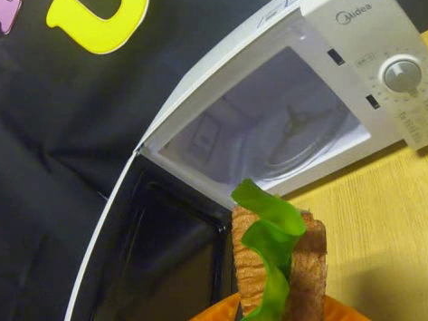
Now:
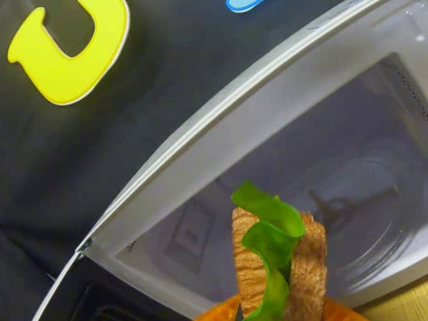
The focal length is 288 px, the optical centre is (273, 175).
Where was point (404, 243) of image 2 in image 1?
[329, 144]
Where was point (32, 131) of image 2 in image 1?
[78, 74]
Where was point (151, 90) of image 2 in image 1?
[173, 38]
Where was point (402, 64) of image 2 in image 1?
[294, 51]
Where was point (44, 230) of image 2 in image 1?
[93, 149]
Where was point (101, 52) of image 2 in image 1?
[130, 14]
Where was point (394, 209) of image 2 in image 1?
[328, 123]
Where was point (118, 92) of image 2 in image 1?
[148, 42]
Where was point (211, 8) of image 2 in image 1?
out of view
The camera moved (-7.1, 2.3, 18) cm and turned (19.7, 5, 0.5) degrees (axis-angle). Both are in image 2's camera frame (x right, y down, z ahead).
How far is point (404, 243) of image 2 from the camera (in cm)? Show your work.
Same point in image 1: (329, 144)
Lens distortion: too large to triangulate
Depth ≈ 23.1 cm
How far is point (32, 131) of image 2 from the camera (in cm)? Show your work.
Same point in image 1: (78, 74)
Lens distortion: too large to triangulate
Depth ≈ 46.7 cm
